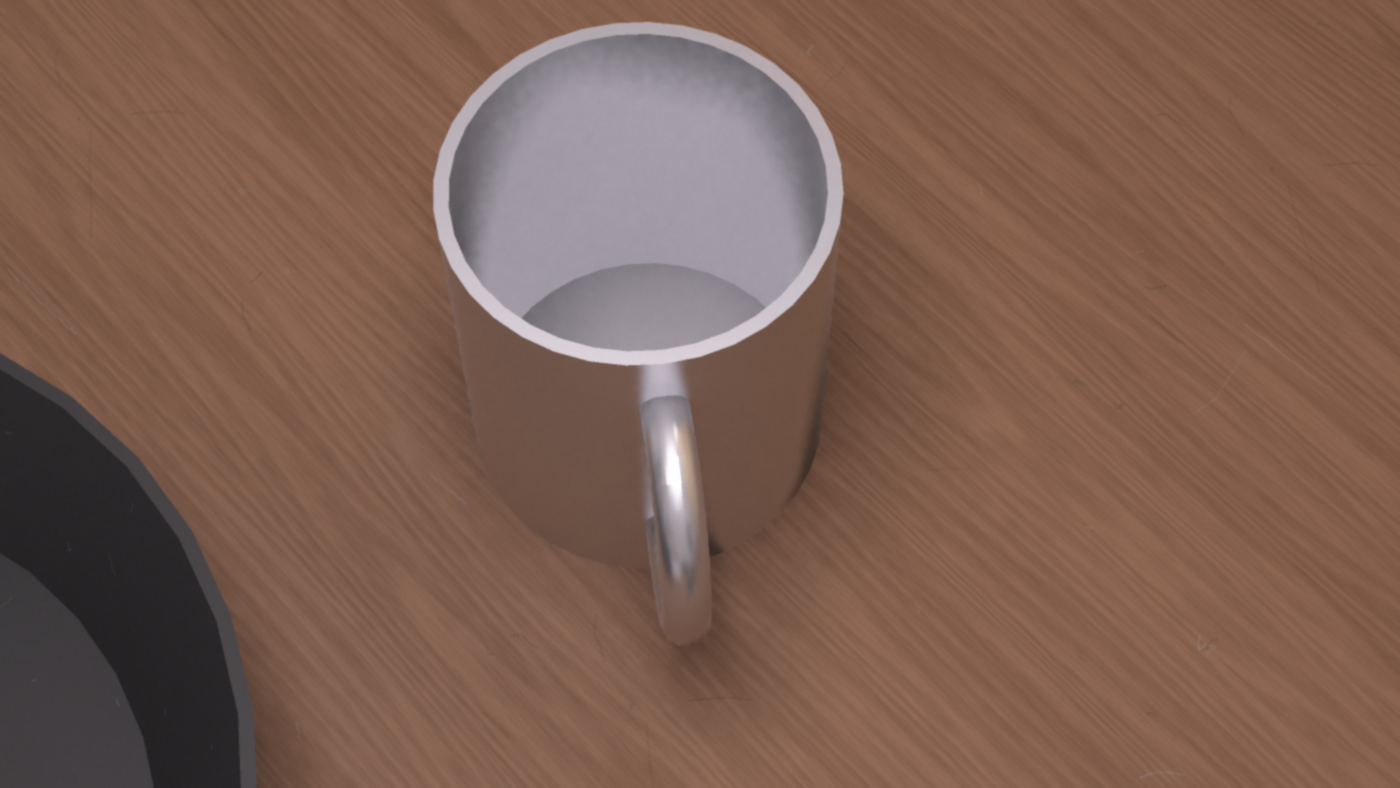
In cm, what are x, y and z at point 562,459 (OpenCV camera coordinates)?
(-2.8, 1.3, 47.7)

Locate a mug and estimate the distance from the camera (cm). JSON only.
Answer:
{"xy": [643, 251], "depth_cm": 54.5}

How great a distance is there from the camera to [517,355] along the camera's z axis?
44.7 cm

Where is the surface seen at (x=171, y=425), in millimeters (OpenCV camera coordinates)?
(-121, 7, 534)

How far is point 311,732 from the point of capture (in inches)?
19.63

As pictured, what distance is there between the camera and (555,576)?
51.6cm

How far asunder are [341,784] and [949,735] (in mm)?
130

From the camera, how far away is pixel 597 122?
0.497m

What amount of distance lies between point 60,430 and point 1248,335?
27.0cm

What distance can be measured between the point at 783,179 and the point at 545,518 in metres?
0.091

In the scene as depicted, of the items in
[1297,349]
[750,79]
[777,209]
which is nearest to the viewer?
[750,79]

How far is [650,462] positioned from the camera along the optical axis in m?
0.441

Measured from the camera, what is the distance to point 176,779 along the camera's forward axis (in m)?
0.476

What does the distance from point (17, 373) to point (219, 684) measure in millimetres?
83

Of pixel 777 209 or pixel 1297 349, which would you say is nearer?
pixel 777 209

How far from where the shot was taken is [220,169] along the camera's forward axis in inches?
22.36

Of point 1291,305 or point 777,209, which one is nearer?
point 777,209

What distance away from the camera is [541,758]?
49.6cm
